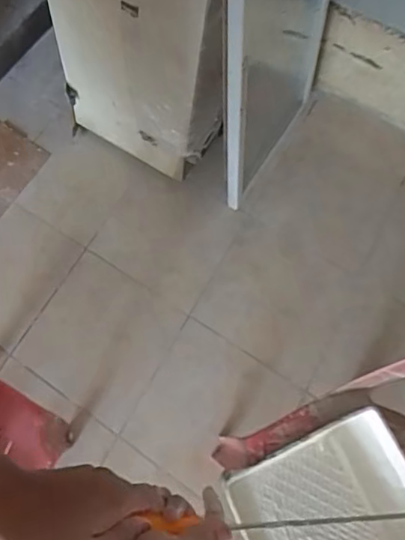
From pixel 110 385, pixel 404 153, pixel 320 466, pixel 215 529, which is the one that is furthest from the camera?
pixel 404 153

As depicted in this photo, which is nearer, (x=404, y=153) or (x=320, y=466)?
(x=320, y=466)

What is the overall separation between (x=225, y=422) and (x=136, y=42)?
104.3 cm

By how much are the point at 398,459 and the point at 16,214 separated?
122.6 centimetres

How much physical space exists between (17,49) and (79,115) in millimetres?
419

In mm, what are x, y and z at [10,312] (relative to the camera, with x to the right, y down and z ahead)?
(-592, 122, 1611)

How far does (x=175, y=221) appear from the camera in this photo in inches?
67.12

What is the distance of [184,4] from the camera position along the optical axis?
103.5cm

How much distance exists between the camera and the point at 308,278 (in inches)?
67.83

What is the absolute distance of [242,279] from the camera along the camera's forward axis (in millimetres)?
1687

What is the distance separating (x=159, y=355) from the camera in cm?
163.3

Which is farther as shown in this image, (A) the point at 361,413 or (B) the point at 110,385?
(B) the point at 110,385

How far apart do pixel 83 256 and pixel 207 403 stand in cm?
56.4

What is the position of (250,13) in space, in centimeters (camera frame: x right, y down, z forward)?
(16.8, -88.2, 169.6)

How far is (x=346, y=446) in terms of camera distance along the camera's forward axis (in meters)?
1.219

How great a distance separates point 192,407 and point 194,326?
218mm

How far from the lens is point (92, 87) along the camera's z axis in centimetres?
143.6

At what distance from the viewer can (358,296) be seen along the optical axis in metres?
1.705

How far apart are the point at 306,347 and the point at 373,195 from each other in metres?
0.593

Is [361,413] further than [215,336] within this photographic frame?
No

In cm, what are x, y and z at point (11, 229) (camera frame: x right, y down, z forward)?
(-62.7, -13.5, 166.5)

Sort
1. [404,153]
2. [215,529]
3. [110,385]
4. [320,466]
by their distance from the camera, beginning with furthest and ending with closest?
[404,153], [110,385], [320,466], [215,529]

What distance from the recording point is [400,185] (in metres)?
1.837
